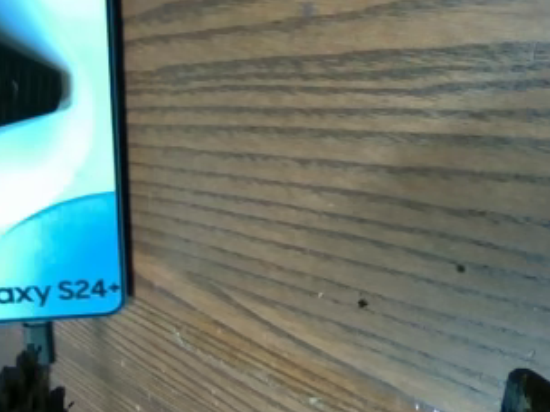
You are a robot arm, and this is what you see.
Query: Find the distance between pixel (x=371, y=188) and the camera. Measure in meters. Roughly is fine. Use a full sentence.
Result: From the lens, pixel (x=371, y=188) is about 0.17 meters away.
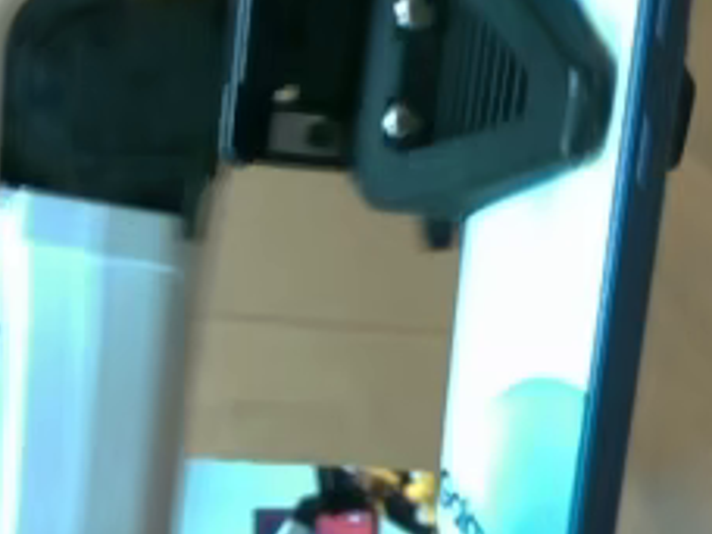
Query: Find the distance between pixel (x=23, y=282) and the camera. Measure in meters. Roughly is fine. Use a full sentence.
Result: From the lens, pixel (x=23, y=282) is about 0.32 meters away.
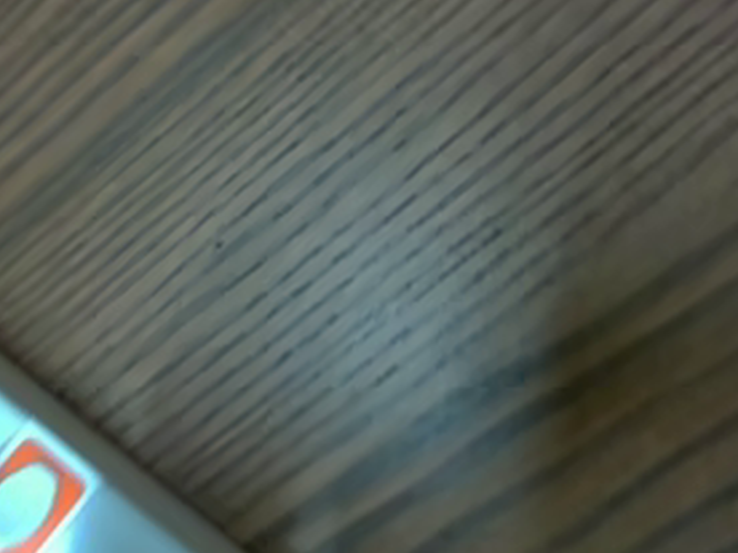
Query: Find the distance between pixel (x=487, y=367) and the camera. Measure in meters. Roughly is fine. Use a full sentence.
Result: From the lens, pixel (x=487, y=367) is about 0.16 meters away.
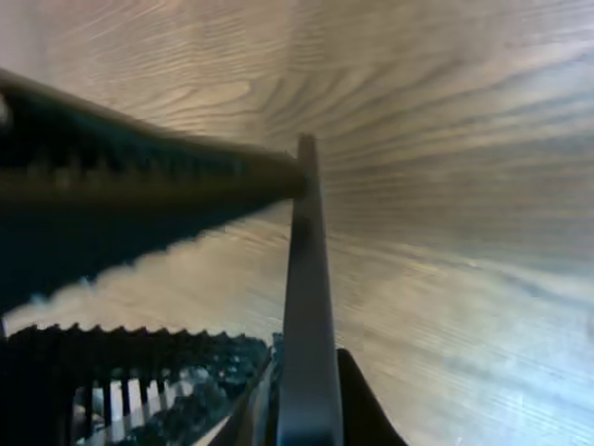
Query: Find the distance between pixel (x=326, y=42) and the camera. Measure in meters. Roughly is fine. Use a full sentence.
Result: From the lens, pixel (x=326, y=42) is about 0.29 meters away.
